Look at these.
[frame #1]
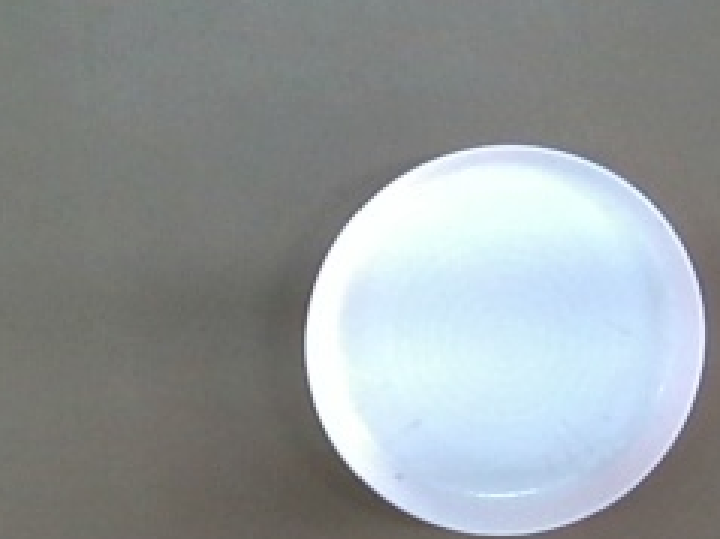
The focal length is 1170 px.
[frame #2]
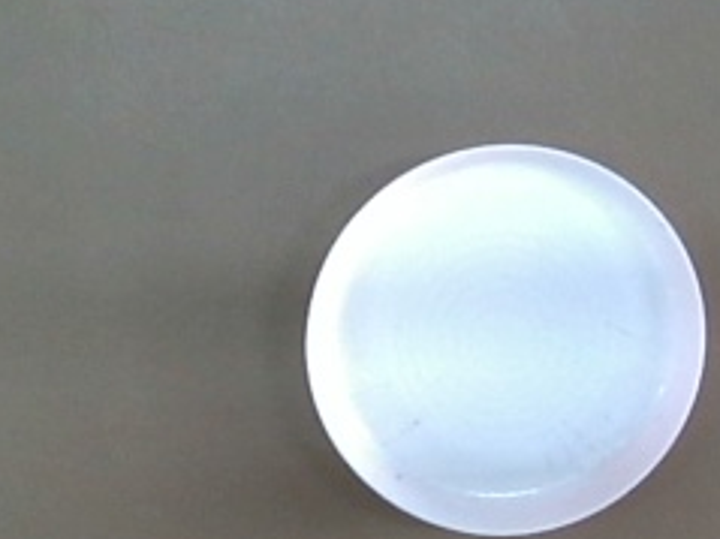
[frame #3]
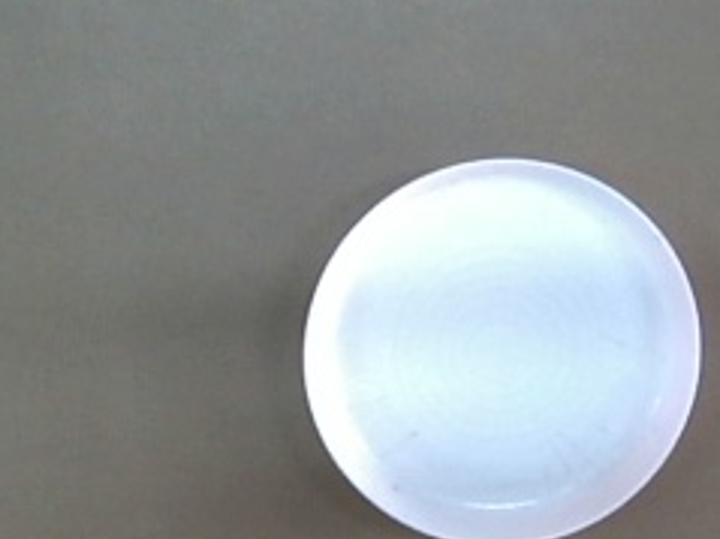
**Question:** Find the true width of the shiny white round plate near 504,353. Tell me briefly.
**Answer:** Probably around 186 mm.

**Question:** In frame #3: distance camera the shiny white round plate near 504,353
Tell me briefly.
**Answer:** The depth is 559 mm.

